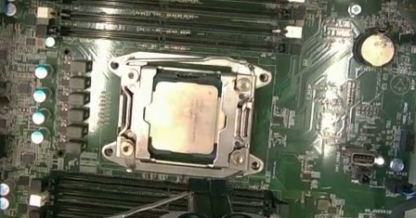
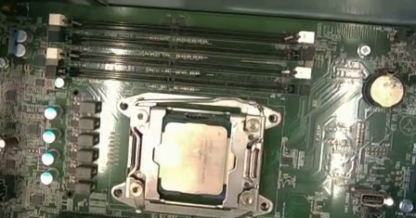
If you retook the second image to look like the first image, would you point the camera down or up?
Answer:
Down.
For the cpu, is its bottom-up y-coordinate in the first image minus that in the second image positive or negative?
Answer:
Positive.
